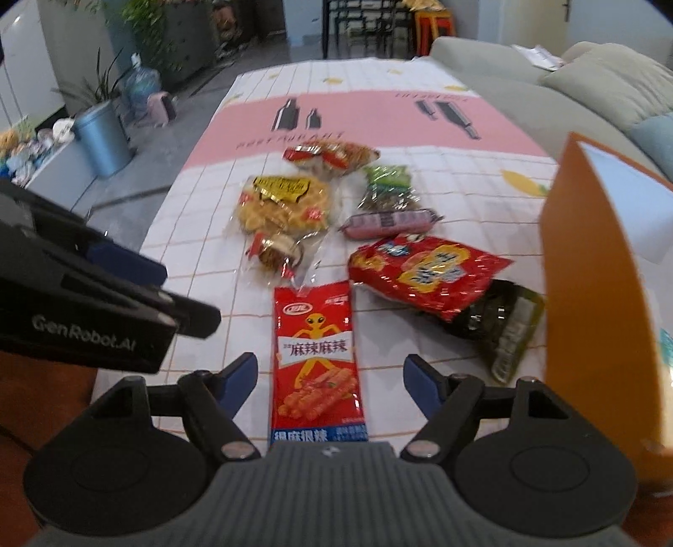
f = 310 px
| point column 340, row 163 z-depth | 0.313 m |
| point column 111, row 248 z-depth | 0.138 m |
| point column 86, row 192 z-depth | 1.284 m |
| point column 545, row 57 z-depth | 0.792 m |
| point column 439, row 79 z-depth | 0.665 m |
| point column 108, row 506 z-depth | 0.032 m |
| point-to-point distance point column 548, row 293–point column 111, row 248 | 0.323 m |
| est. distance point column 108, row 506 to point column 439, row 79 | 0.914 m |
